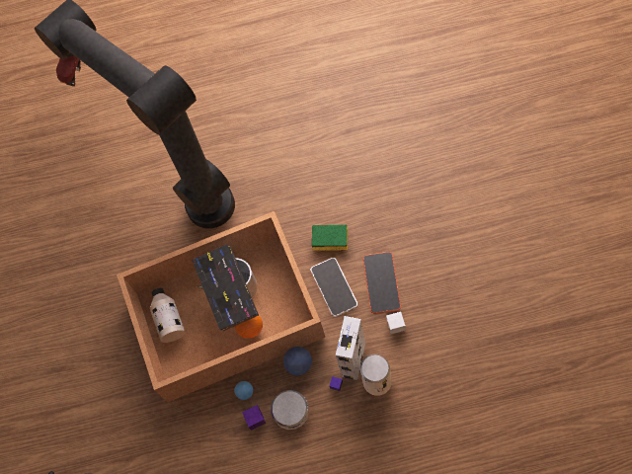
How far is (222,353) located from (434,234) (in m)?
0.587

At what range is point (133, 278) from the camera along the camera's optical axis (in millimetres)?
2180

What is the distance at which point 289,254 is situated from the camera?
83.84 inches

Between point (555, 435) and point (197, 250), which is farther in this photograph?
point (197, 250)

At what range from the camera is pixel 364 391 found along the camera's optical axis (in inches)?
82.87

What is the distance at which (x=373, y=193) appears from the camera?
7.555 feet

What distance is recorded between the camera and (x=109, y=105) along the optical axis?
2491 millimetres

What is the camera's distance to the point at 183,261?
2.197 m

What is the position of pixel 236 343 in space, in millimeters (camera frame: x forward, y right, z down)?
(2180, -189, 253)

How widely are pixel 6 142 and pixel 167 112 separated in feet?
2.812

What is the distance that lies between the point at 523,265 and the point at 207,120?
906 mm

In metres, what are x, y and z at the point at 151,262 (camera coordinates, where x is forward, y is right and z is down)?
(2.158, -0.388, 0.059)

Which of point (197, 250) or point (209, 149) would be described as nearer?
point (197, 250)

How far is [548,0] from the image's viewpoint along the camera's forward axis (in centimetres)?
247.7

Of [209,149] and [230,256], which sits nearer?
[230,256]

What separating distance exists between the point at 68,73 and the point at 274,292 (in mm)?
733

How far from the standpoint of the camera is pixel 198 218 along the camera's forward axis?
7.500 ft

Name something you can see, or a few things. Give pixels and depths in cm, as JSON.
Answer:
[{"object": "bottle", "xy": [166, 317], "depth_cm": 216.0}, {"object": "ball", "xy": [243, 390], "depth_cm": 209.2}]
